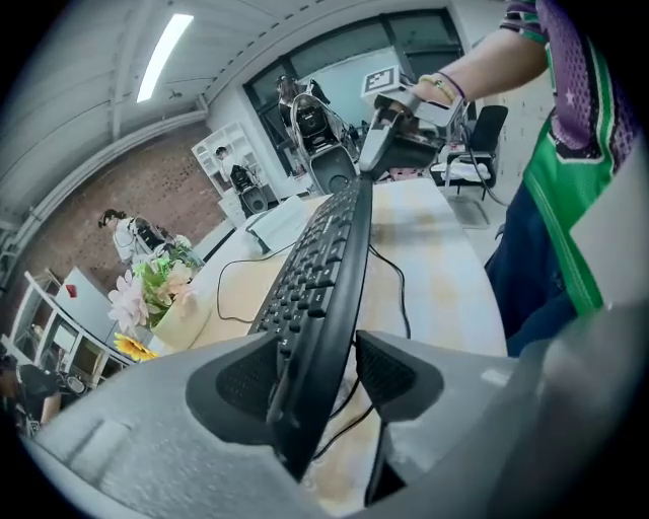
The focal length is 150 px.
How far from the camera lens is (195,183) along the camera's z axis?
7.696ft

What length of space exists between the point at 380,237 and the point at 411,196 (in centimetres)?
16.5

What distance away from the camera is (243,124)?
2222 mm

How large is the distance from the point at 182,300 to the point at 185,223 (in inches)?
122.81

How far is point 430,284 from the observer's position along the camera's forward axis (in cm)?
16.6

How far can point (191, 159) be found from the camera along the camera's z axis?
2186 mm

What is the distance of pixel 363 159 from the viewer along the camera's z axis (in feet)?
0.695

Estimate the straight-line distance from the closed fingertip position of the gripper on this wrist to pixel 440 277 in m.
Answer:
0.157

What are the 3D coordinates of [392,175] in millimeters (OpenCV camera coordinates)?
(1015, -1143, 1908)

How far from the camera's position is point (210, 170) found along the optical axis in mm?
2315

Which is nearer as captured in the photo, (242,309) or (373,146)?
(373,146)

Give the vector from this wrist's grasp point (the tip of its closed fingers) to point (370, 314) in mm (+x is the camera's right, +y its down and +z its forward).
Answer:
(51, 16, 62)

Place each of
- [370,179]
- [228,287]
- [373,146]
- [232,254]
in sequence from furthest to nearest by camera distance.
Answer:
[232,254] > [228,287] > [370,179] > [373,146]

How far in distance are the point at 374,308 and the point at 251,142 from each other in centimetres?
358.5

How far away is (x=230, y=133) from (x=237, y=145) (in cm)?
27.4

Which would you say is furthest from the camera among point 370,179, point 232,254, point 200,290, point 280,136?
point 280,136

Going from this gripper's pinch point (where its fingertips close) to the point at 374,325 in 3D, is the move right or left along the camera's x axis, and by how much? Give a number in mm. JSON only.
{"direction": "right", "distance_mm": 53}

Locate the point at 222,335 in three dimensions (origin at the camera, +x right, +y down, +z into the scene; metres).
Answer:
(-0.170, 0.136, 0.223)

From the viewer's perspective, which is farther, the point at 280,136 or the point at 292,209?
the point at 280,136

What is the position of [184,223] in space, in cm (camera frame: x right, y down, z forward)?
(-250.8, -60.9, 223.7)

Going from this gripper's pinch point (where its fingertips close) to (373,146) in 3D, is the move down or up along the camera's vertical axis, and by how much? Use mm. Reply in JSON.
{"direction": "up", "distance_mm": 217}

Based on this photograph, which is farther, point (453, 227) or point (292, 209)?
point (292, 209)

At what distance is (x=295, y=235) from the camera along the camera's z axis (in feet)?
1.229

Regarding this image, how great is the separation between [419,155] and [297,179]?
3.139m

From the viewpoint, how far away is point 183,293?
0.717 feet

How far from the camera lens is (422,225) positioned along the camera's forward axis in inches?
9.50

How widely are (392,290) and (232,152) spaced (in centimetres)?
341.9
